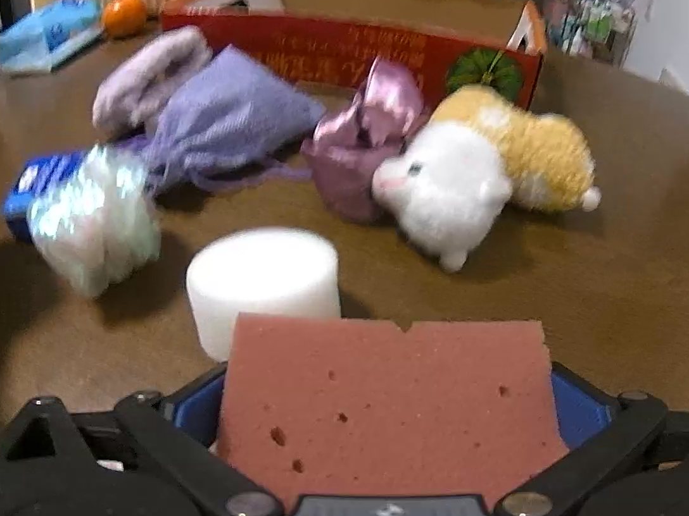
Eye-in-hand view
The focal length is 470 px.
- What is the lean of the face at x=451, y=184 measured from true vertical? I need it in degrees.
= 71
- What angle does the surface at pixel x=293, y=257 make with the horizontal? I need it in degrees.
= 7
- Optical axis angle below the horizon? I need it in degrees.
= 44
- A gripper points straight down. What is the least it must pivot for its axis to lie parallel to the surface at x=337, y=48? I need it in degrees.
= 2
